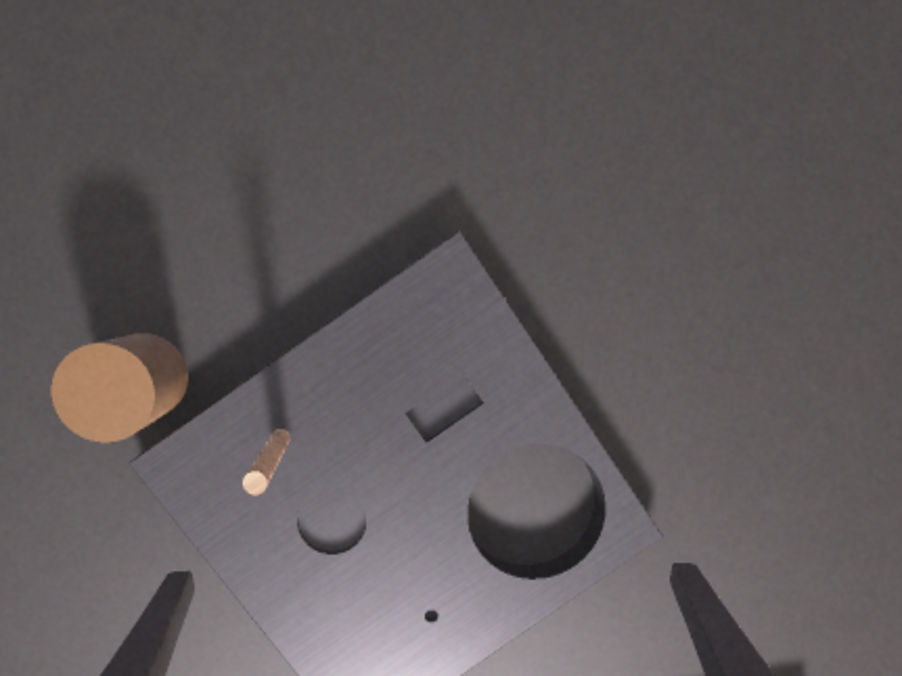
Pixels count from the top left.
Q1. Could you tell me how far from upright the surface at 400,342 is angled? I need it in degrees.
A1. 90 degrees

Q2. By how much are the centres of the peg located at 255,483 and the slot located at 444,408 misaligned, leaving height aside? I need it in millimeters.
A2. 57 mm

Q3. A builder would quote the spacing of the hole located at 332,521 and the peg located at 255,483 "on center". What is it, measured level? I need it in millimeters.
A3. 35 mm

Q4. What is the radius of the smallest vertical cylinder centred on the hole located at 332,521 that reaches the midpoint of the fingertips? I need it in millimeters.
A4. 43 mm

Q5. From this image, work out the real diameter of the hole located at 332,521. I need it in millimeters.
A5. 24 mm

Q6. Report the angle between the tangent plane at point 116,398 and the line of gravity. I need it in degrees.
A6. 90 degrees

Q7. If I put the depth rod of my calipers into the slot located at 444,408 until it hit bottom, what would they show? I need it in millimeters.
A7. 4 mm

